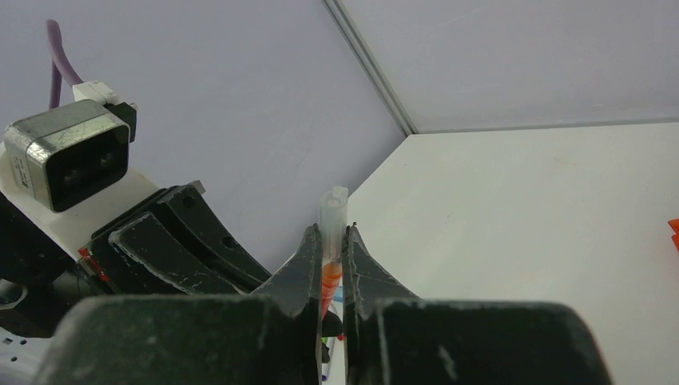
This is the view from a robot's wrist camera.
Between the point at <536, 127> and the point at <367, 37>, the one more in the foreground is the point at <536, 127>.
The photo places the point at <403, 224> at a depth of 0.664m.
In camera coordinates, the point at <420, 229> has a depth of 0.621m.
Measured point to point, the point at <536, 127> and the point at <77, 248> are 0.743m apart.
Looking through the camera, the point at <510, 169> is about 0.600m away.
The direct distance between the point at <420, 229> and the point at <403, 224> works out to 0.049m.
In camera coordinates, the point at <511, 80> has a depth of 0.644m.
